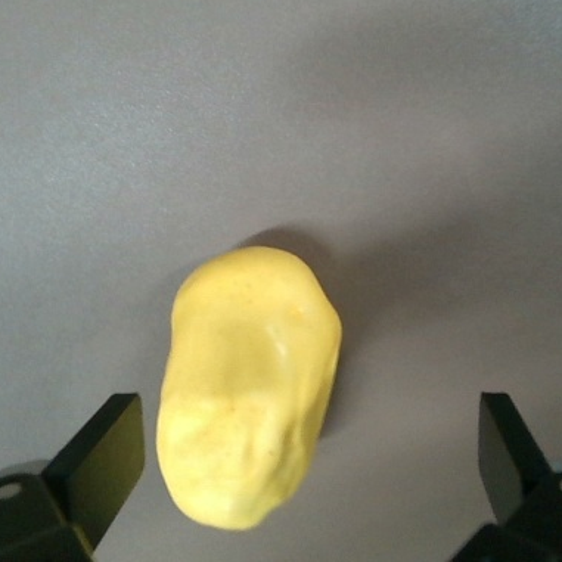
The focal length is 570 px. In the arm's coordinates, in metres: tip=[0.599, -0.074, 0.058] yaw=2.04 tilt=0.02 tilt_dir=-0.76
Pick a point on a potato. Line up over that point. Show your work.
Potato: pixel (251, 384)
Going straight down, the gripper lands at: (317, 401)
Error right in the image ~ -0.019 m
Error up in the image ~ 0.009 m
Image right, in the arm's axes = (cos(yaw), sin(yaw)) = (cos(2.04), sin(2.04)) = (-0.452, 0.892)
Image up, in the arm's axes = (-sin(yaw), cos(yaw)) = (-0.892, -0.452)
Move = error right * image right + error up * image up = -0.019 * (-0.452, 0.892) + 0.009 * (-0.892, -0.452) = (0.001, -0.021) m
Target = tip + move = (0.599, -0.074) + (0.001, -0.021) = (0.600, -0.095) m
Distance to move = sqrt(0.001**2 + (-0.021)**2) = 0.021 m
Lined up to begin with (within 0.02 m)? 0.021 >= 0.02, so no
